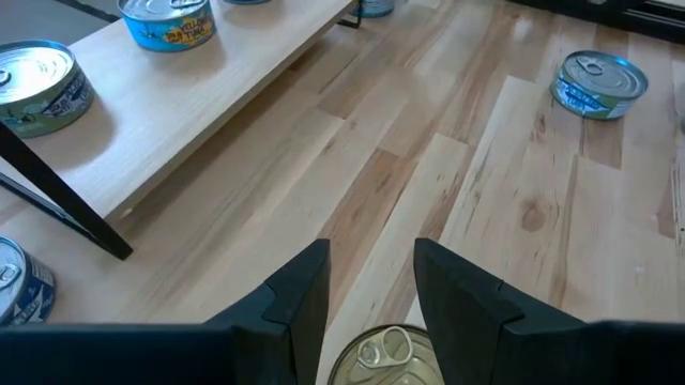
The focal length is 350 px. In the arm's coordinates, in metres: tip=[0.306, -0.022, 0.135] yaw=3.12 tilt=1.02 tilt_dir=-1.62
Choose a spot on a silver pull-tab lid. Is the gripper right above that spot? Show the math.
Silver pull-tab lid: pixel (375, 358)
Where the gripper would land: (354, 353)
Error right in the picture ≈ 0.012 m
Error up in the picture ≈ -0.003 m
Picture right, in the arm's axes = (cos(yaw), sin(yaw)) = (cos(3.12), sin(3.12)) = (-1.000, 0.022)
Picture up, in the arm's axes = (-sin(yaw), cos(yaw)) = (-0.022, -1.000)
Move = error right · picture right + error up · picture up = 0.012 · (-1.000, 0.022) + (-0.003) · (-0.022, -1.000) = (-0.012, 0.003) m
Target = tip + move = (0.306, -0.022) + (-0.012, 0.003) = (0.294, -0.019) m
Length of the move = √((-0.012)² + 0.003²) = 0.012 m
Lined up (within 0.02 m)? 0.012 < 0.02, so yes
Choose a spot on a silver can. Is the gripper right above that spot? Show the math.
Silver can: pixel (27, 278)
Where the gripper would land: (354, 353)
Error right in the picture ≈ -0.208 m
Error up in the picture ≈ 0.041 m
Picture right, in the arm's axes = (cos(yaw), sin(yaw)) = (cos(3.12), sin(3.12)) = (-1.000, 0.022)
Picture up, in the arm's axes = (-sin(yaw), cos(yaw)) = (-0.022, -1.000)
Move = error right · picture right + error up · picture up = -0.208 · (-1.000, 0.022) + 0.041 · (-0.022, -1.000) = (0.207, -0.046) m
Target = tip + move = (0.306, -0.022) + (0.207, -0.046) = (0.513, -0.068) m
Length of the move = √(0.207² + (-0.046)²) = 0.212 m
Lined up (within 0.02 m)? 0.212 ≥ 0.02, so no
